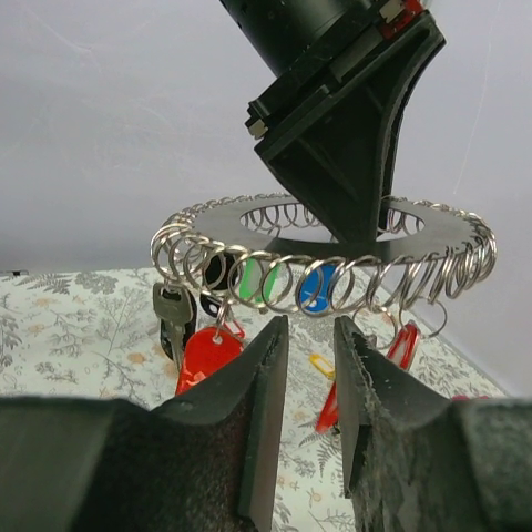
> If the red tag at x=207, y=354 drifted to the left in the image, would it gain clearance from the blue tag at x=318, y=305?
Yes.
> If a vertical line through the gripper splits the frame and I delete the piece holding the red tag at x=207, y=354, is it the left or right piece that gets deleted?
Left.
